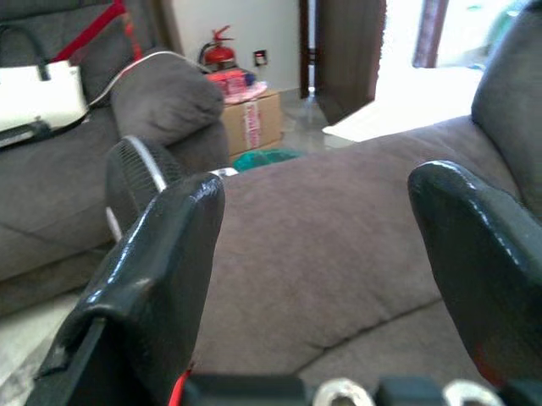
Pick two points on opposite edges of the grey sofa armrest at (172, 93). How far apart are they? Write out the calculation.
True size ≈ 26.0 cm
Endpoints: (118, 122), (205, 77)
Size in the image = √((205 − 118)² + (122 − 77)²) = 98 px
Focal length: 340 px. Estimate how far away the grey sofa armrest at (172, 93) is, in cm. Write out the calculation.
Depth = focal length × true size / size in the image = 340 × 26.0 / 98 = 90.2 cm
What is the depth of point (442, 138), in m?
0.59
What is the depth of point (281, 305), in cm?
39.7
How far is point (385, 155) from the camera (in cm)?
54.7
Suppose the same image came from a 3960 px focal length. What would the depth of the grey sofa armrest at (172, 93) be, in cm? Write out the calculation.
Depth = focal length × true size / size in the image = 3960 × 26.0 / 98 = 1050.6 cm
